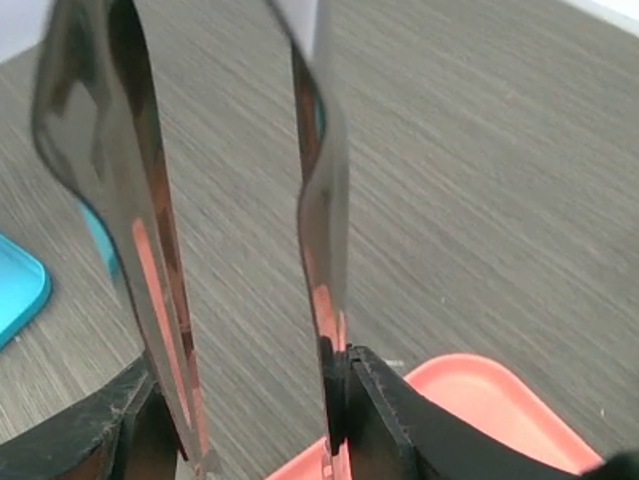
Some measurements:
Determine whether pixel 203,214 is located at a distance greater than 8 inches from the camera.
A) Yes
B) No

A

How much extra distance from the camera does pixel 349,85 have compared with pixel 225,437?
A) 6 inches
B) 11 inches

A

Which object, pixel 553,62 or pixel 294,348, has more distance to the camera?
A) pixel 294,348
B) pixel 553,62

B

